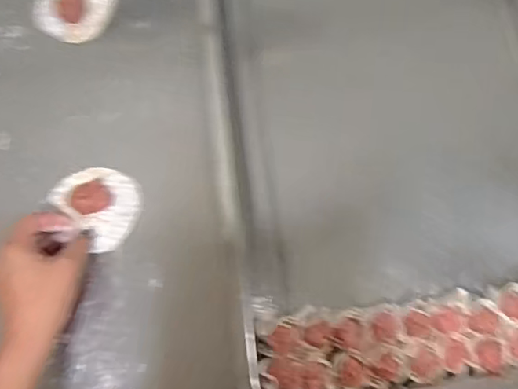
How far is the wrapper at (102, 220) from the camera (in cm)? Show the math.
Edges: (46, 202), (142, 202)
Actual size ~ 9.4 cm
Size in pixels = 142 - 46 = 96 px
Focal length ~ 540 px
Depth = focal length * actual size / size in pixels = 540 * 9.4 / 96 = 52.9 cm
